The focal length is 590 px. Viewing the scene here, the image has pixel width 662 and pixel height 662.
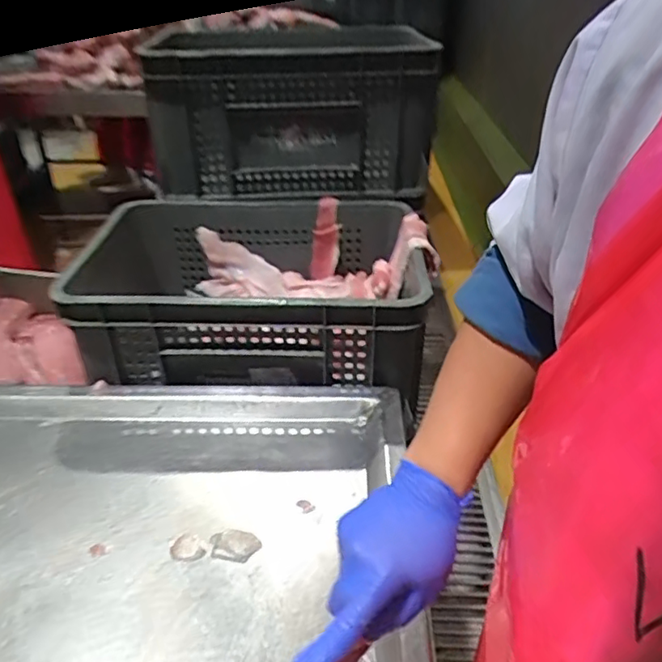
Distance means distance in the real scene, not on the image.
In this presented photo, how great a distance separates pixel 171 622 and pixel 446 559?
1.001ft

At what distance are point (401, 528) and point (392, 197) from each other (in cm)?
80.8

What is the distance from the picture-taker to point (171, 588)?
1.982 feet

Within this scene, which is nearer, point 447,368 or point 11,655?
point 447,368

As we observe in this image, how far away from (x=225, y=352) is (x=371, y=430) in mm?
234

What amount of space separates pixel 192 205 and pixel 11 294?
820 mm

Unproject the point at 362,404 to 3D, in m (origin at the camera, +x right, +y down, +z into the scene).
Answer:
(0.043, 0.100, 0.803)

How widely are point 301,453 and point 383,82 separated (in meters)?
0.677

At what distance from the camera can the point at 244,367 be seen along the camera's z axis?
843 mm

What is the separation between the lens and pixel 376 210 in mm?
1098

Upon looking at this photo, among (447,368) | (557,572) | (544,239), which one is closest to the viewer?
(557,572)

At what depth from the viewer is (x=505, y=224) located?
0.454 metres

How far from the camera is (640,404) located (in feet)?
0.816

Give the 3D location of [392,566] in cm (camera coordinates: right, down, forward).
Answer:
(4.3, 16.7, 41.6)

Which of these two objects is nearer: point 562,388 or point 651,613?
point 651,613

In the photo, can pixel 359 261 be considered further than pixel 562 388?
Yes

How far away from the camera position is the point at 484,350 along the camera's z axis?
1.581 ft

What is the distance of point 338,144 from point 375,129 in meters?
0.076

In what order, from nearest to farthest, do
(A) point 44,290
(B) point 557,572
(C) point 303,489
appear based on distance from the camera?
1. (B) point 557,572
2. (C) point 303,489
3. (A) point 44,290

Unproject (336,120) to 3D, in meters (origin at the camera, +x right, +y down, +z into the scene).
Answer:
(0.010, -0.391, 1.089)

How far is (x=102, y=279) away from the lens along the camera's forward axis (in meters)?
1.018

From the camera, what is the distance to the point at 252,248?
1121mm

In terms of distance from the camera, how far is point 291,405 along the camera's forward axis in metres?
0.812
